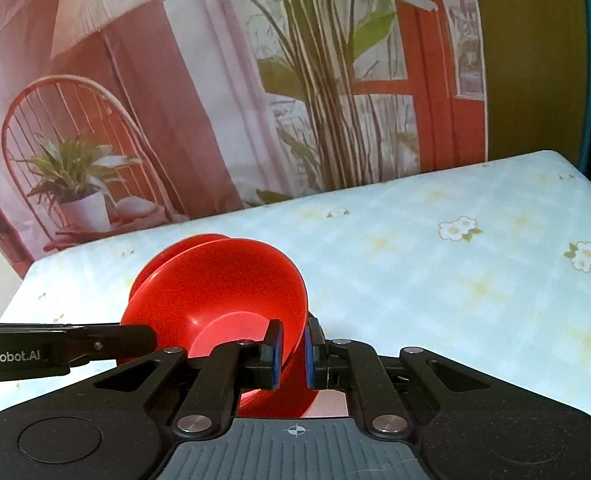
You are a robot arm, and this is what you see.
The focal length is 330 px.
<question>Is it the surface at (265, 122) or the tilted bowl seen at (220, 294) that's closer to the camera?</question>
<answer>The tilted bowl seen at (220, 294).</answer>
<question>How much distance lies between the surface at (473, 98) and the tilted bowl seen at (220, 294), point to point in cm?</question>
<answer>About 40.1 centimetres.</answer>
<question>Tell me how far into the scene the surface at (473, 98) sits, measured from the camera. [cm]</question>
<answer>About 37.0 centimetres.</answer>
<question>Depth reading at the surface at (301, 191) in cm?</question>
<answer>About 51.3 centimetres.</answer>
<question>Which is nearer to the camera, would you say: the surface at (231, 54) or the surface at (437, 421)?</question>
<answer>The surface at (437, 421).</answer>
<question>How far off is the surface at (158, 66) from whoever took this picture in cm?</question>
<answer>About 39.0 centimetres.</answer>
<question>Between the surface at (437, 421) and the surface at (301, 191), what's the distance in cm?</question>
<answer>About 47.3 centimetres.</answer>
<question>What distance is there between the surface at (53, 68) and the surface at (265, 122) in cm?</question>
<answer>About 37.9 centimetres.</answer>
